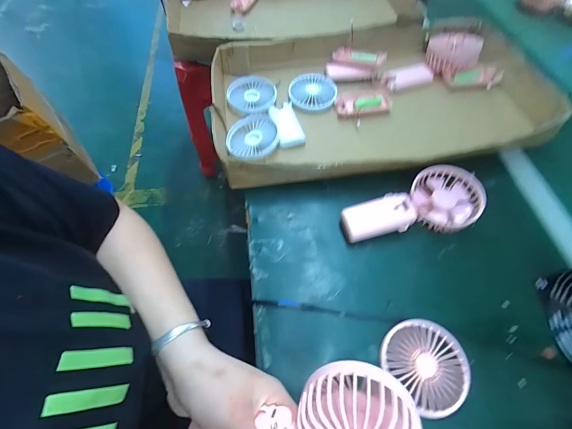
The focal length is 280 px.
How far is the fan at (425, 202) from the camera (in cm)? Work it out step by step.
Edge pixels: (341, 211), (486, 194)
Physical size ~ 20.1 cm
Size in pixels = sqrt((486 - 341)**2 + (211 - 194)**2) = 146 px
Depth = focal length * physical size / size in pixels = 280 * 20.1 / 146 = 38.5 cm
